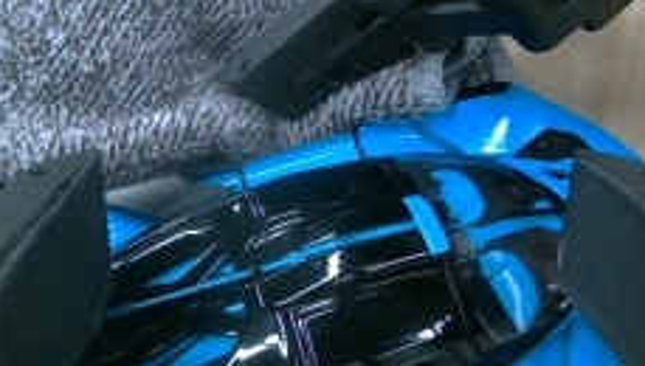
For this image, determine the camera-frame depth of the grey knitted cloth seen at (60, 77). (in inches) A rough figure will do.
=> Roughly 4 inches
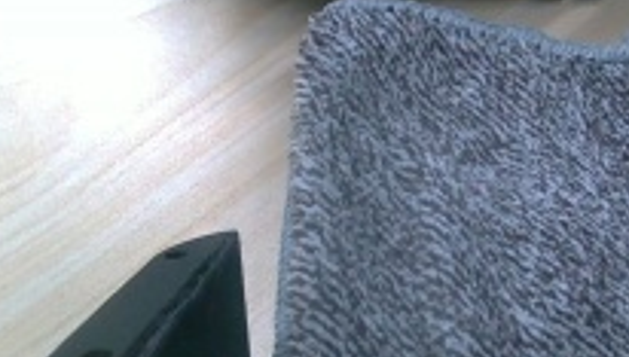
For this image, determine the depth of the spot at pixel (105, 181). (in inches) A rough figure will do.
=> Roughly 6 inches
